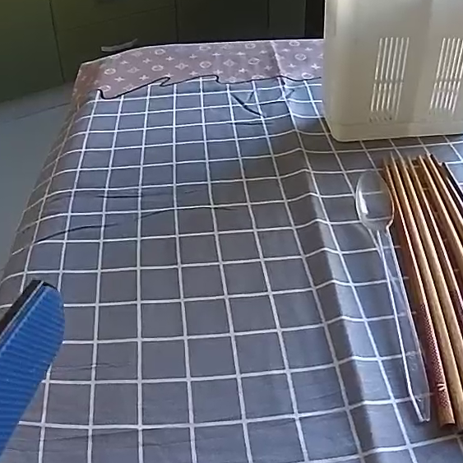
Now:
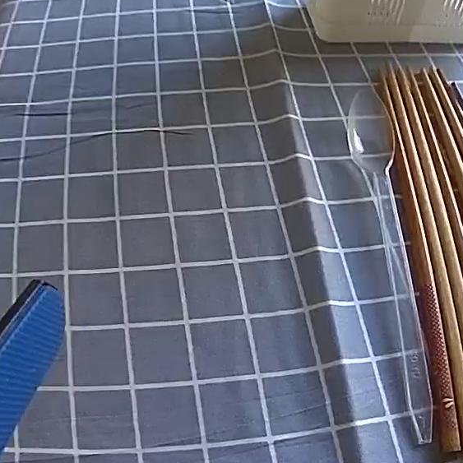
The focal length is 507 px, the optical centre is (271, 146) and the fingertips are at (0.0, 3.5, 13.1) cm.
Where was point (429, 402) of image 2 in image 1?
[427, 390]
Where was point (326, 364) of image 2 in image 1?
[340, 361]
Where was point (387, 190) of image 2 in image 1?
[388, 242]
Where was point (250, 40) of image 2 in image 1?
[279, 143]
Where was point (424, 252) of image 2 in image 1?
[418, 284]
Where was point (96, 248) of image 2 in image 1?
[162, 287]
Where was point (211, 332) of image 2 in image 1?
[251, 341]
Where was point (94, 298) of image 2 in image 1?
[160, 319]
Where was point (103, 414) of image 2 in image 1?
[163, 399]
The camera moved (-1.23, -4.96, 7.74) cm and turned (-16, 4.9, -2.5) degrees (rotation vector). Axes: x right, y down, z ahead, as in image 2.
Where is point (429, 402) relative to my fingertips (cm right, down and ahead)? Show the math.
Match in image 1: (427, 390)
Lens distortion: noticeable, but triangulation still works here
Without the rotation = (427, 390) rotated by (16, -4.9, 2.5) degrees = (363, 234)
Shift in y = 234 - 402 = -168 px
Pixels from centre = 234 - 146 = 88 px
Depth = (focal length * move down - pixels from centre * move ahead) / shift = (507 * (-4.96) - 88 * 7.74) / (-168) = (-2514.72 - 681.12) / (-168) = -3195.84 / (-168) = 19.0 cm
Right of the camera: about 6.8 cm
Down from the camera: about 11.0 cm
From the fingertips = (right, down, depth) - fingertips = (6.8, 11.0, 19.0) - (0.0, 3.5, 13.1) = (6.8, 7.5, 5.9) cm
Between the fingers? no
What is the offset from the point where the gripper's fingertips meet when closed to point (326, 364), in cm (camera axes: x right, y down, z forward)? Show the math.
Match in image 1: (340, 361)
Lens distortion: noticeable, but triangulation still works here
Without the rotation = (340, 361) rotated by (16, -4.9, 2.5) degrees = (287, 209)
Shift in y = 209 - 364 = -155 px
Pixels from centre = 209 - 146 = 63 px
Depth = (focal length * move down - pixels from centre * move ahead) / shift = (507 * (-4.96) - 63 * 7.74) / (-155) = (-2514.72 - 487.62) / (-155) = -3002.34 / (-155) = 19.4 cm
Right of the camera: about 2.2 cm
Down from the camera: about 9.0 cm
From the fingertips = (right, down, depth) - fingertips = (2.2, 9.0, 19.4) - (0.0, 3.5, 13.1) = (2.2, 5.5, 6.3) cm
Between the fingers? no
